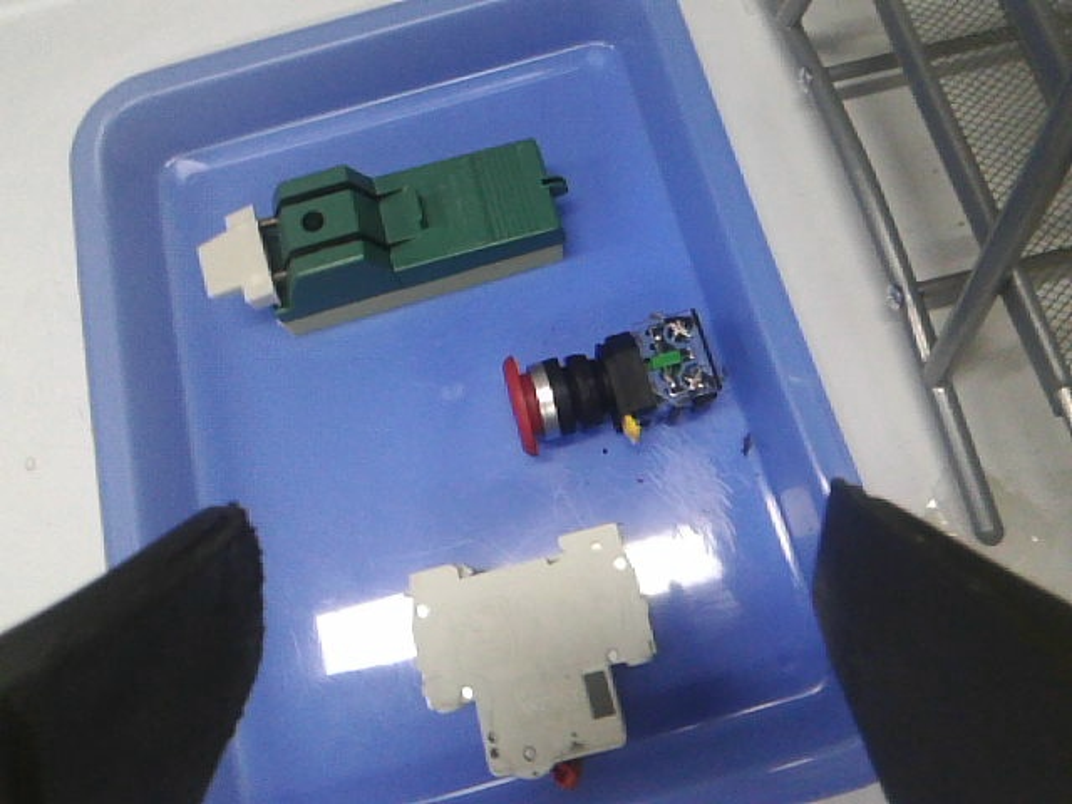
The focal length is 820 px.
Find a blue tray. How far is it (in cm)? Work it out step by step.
Location: (362, 436)
Endpoints: (96, 435), (819, 386)
Span in the image = sqrt((819 - 96)^2 + (435 - 386)^2) = 725 px
Real span: about 27.0 cm
Depth = focal length * real span / span in the image = 820 * 27.0 / 725 = 30.5 cm
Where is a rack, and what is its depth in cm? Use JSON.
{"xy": [984, 66], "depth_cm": 34.7}
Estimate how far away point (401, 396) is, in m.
0.333
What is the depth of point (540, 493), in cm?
31.6
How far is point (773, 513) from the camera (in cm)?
30.6
